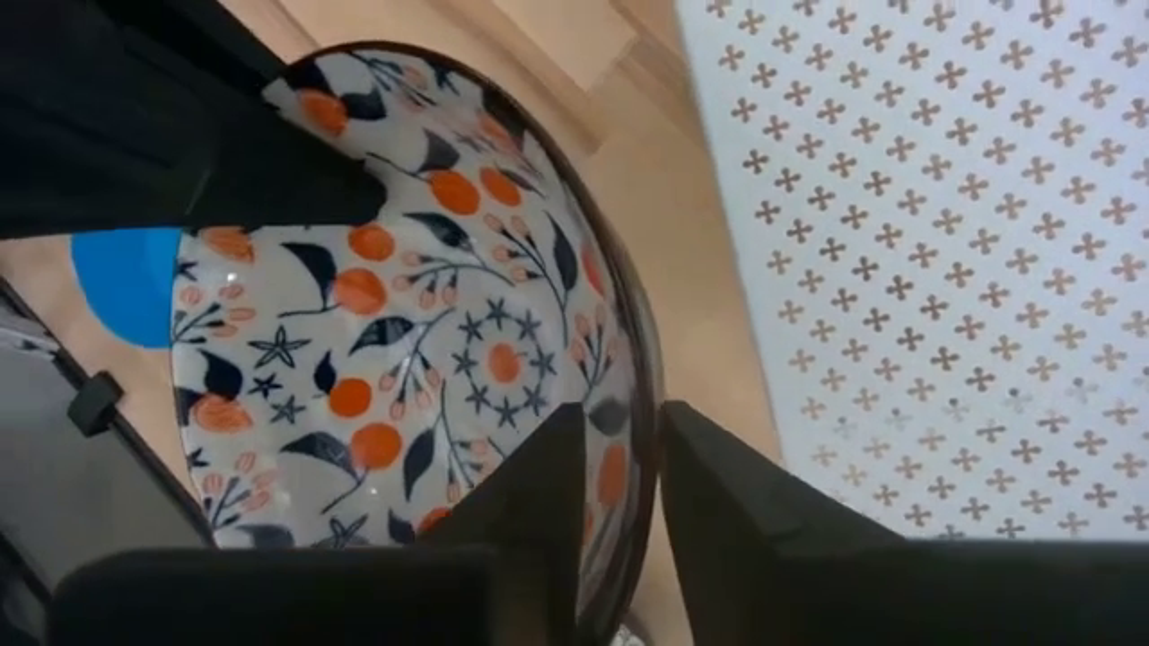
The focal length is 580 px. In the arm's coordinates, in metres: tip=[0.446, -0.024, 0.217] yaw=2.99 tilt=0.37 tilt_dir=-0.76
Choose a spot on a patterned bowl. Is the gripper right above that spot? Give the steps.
Patterned bowl: pixel (386, 341)
Going straight down, the gripper lands at: (711, 302)
Error right in the picture ≈ -0.072 m
Error up in the picture ≈ 0.007 m, after correcting for the viewing angle (in raw pixels, the point is below the landing spot)
Picture right, in the arm's axes = (cos(yaw), sin(yaw)) = (cos(2.99), sin(2.99)) = (-0.989, 0.151)
Picture up, in the arm's axes = (-sin(yaw), cos(yaw)) = (-0.151, -0.989)
Move = error right × picture right + error up × picture up = -0.072 × (-0.989, 0.151) + 0.007 × (-0.151, -0.989) = (0.070, -0.018) m
Target = tip + move = (0.446, -0.024) + (0.070, -0.018) = (0.516, -0.042) m
Distance to move = √(0.070² + (-0.018)²) = 0.072 m
Lined up (within 0.02 m)? 0.072 ≥ 0.02, so no
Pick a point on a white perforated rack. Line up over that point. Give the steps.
White perforated rack: pixel (934, 234)
Going straight down, the gripper lands at: (711, 302)
Error right in the picture ≈ 0.072 m
Error up in the picture ≈ 0.037 m
Picture right, in the arm's axes = (cos(yaw), sin(yaw)) = (cos(2.99), sin(2.99)) = (-0.989, 0.151)
Picture up, in the arm's axes = (-sin(yaw), cos(yaw)) = (-0.151, -0.989)
Move = error right × picture right + error up × picture up = 0.072 × (-0.989, 0.151) + 0.037 × (-0.151, -0.989) = (-0.077, -0.026) m
Target = tip + move = (0.446, -0.024) + (-0.077, -0.026) = (0.369, -0.050) m
Distance to move = √((-0.077)² + (-0.026)²) = 0.081 m
Lined up before moving (within 0.02 m)? 0.081 ≥ 0.02, so no
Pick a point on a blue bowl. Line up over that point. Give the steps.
Blue bowl: pixel (122, 284)
Going straight down, the gripper lands at: (711, 302)
Error right in the picture ≈ -0.399 m
Error up in the picture ≈ 0.002 m
Picture right, in the arm's axes = (cos(yaw), sin(yaw)) = (cos(2.99), sin(2.99)) = (-0.989, 0.151)
Picture up, in the arm's axes = (-sin(yaw), cos(yaw)) = (-0.151, -0.989)
Move = error right × picture right + error up × picture up = -0.399 × (-0.989, 0.151) + 0.002 × (-0.151, -0.989) = (0.394, -0.062) m
Target = tip + move = (0.446, -0.024) + (0.394, -0.062) = (0.840, -0.086) m
Distance to move = √(0.394² + (-0.062)²) = 0.399 m
Lined up before moving (within 0.02 m)? 0.399 ≥ 0.02, so no
